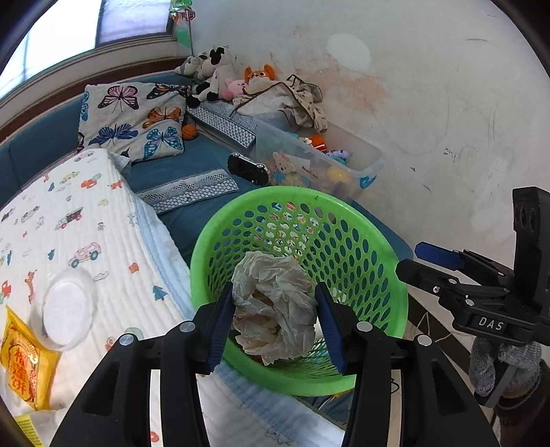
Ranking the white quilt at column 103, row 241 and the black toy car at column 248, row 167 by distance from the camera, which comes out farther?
The black toy car.

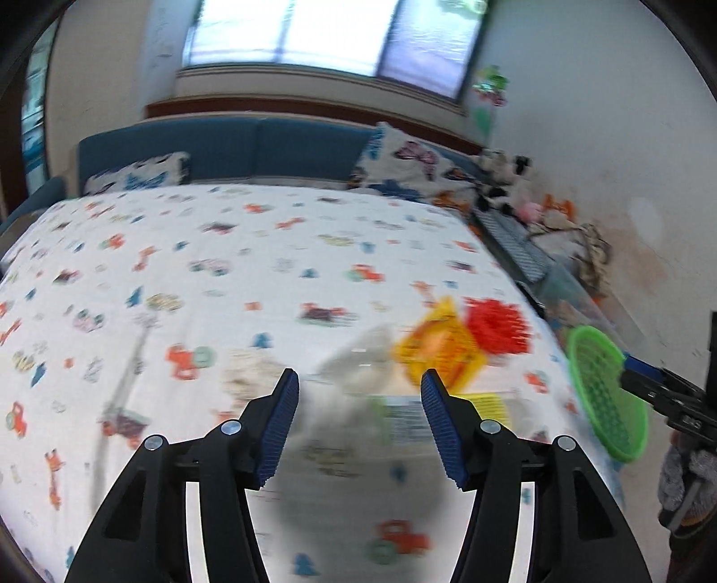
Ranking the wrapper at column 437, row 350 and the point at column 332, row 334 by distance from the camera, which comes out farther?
The point at column 332, row 334.

